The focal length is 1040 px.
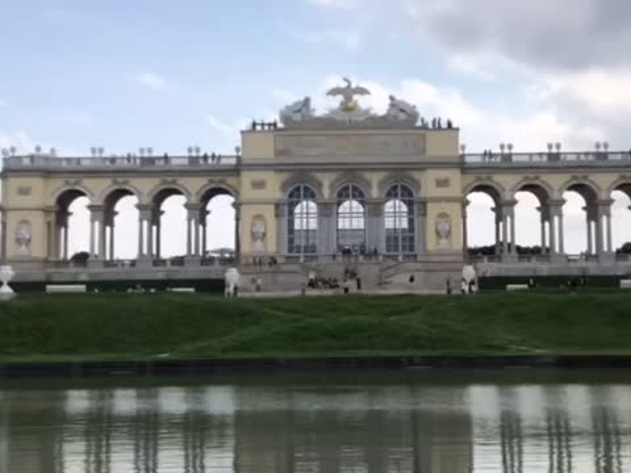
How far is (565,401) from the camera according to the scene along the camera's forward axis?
22208 millimetres

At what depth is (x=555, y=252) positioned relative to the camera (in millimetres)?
70664

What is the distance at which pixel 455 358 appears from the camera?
33380mm

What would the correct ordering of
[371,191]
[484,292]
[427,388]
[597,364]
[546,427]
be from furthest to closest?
1. [371,191]
2. [484,292]
3. [597,364]
4. [427,388]
5. [546,427]

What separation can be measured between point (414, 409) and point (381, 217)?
5067 cm

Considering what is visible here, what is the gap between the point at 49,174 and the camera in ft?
239

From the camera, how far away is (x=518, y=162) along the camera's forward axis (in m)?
71.8

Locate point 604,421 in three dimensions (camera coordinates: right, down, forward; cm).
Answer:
(520, 333, 1870)

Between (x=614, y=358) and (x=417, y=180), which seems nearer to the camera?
(x=614, y=358)

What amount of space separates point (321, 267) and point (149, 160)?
1718 cm

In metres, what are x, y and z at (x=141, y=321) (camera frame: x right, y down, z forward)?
(-7.12, 3.47, 42.95)

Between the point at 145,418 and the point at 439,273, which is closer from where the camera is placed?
the point at 145,418

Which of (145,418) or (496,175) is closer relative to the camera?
(145,418)

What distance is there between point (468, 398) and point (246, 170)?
4967 cm

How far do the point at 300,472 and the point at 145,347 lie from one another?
26490mm

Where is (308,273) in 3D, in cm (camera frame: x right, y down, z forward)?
(-43, 222, 6185)

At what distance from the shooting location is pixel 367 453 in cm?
1534

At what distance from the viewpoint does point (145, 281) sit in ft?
217

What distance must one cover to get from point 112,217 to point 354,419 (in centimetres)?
5883

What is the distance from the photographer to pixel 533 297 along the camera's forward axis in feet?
153

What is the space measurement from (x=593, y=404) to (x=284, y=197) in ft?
167

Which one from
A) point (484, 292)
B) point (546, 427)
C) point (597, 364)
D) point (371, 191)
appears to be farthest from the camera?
point (371, 191)

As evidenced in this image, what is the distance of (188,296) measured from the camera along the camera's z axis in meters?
49.6
